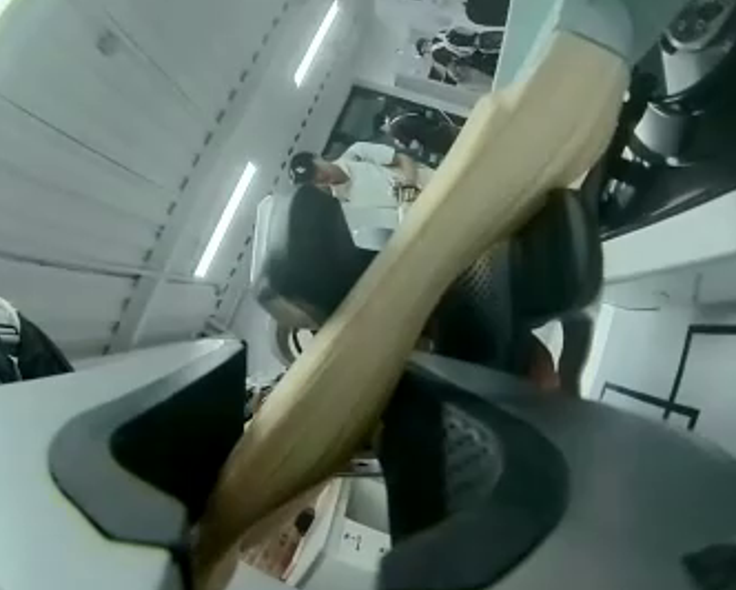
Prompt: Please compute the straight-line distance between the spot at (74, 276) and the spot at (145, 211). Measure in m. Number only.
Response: 0.768

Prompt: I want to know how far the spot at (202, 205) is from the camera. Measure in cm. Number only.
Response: 278.9

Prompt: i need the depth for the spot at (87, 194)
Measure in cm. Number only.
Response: 169.7

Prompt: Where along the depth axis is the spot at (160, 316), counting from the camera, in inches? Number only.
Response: 124.3

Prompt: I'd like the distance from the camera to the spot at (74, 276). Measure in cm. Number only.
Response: 191.4

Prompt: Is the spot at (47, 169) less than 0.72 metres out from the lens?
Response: No

